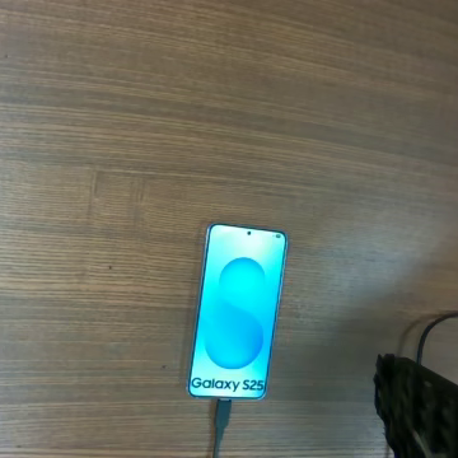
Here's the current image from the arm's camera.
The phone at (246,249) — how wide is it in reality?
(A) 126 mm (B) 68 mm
B
